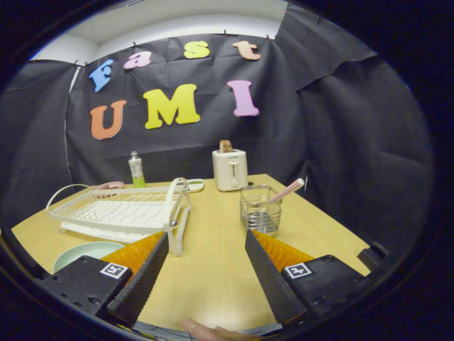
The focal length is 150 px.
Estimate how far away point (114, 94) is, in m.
0.78
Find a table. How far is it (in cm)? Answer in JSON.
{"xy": [210, 279], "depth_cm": 17.9}
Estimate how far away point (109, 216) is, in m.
0.39
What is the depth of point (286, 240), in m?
0.25
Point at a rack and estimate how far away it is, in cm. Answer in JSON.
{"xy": [115, 215], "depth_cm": 39.9}
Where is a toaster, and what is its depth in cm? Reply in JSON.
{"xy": [230, 169], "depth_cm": 57.9}
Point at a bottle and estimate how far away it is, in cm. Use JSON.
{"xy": [135, 170], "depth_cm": 65.1}
